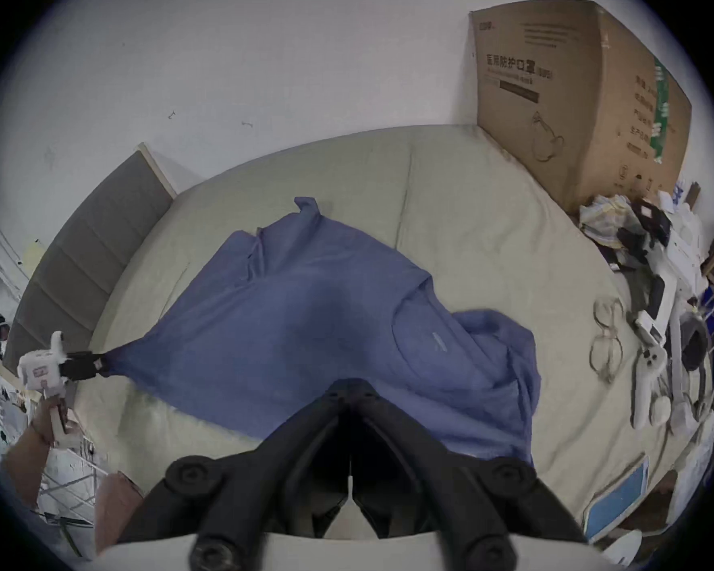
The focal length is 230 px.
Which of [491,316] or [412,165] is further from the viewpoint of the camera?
[412,165]

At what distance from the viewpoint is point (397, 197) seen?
0.448m

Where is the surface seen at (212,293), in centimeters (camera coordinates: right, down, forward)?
(-27.4, 1.5, 38.1)

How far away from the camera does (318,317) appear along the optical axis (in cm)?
30.8

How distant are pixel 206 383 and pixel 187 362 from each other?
6.8 centimetres

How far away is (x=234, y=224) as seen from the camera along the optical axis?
52.3cm

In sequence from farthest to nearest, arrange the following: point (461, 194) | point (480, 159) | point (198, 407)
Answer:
point (480, 159), point (461, 194), point (198, 407)

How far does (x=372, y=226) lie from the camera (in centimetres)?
40.6

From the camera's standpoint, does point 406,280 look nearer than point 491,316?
No

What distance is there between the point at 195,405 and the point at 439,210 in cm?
53.7

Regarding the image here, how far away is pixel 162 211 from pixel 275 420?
46.71 inches

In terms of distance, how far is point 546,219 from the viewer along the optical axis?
0.348 meters

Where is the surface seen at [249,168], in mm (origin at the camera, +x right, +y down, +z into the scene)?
(-429, -473, 777)

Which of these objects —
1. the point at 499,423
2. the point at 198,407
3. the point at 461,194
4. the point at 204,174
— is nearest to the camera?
the point at 499,423

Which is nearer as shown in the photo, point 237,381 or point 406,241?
point 237,381

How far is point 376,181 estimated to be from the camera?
49.7cm

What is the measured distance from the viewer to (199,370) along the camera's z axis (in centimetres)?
29.4

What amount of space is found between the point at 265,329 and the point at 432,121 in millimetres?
922

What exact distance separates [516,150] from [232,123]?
1.046 metres

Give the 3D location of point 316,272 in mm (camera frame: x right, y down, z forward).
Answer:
(-63, -20, 352)

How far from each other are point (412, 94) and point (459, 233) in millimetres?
679

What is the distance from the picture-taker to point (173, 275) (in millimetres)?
468

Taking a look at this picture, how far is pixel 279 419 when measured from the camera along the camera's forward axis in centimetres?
23.4
